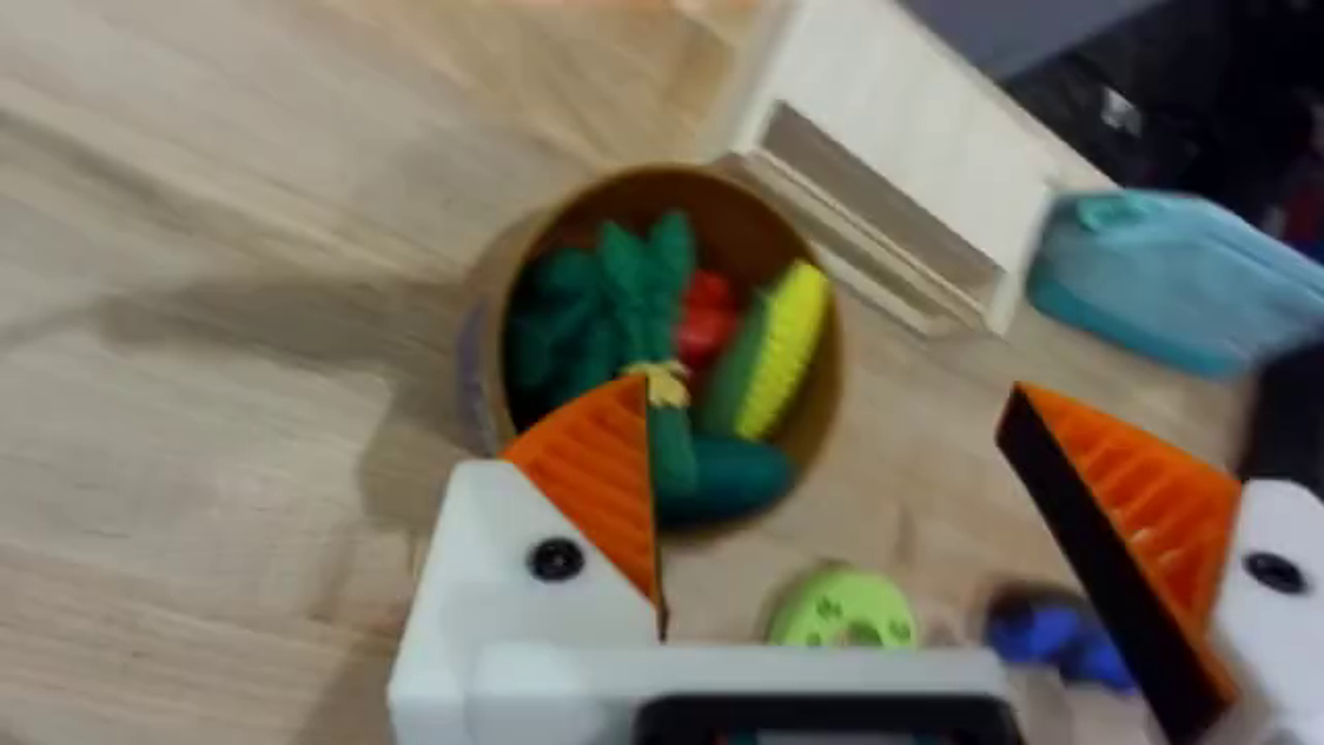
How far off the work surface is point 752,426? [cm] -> Approximately 9.2 cm.
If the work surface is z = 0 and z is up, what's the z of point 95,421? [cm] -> Approximately 0.0 cm.
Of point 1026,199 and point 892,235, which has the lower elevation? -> Point 892,235.
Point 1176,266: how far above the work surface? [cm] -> Approximately 7.1 cm.
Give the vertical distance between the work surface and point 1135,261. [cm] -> Approximately 6.1 cm.
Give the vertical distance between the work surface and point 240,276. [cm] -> Approximately 0.0 cm.
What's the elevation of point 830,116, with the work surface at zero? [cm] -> Approximately 5.1 cm.
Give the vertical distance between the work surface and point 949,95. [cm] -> Approximately 5.0 cm.
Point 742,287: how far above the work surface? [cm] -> Approximately 6.2 cm.
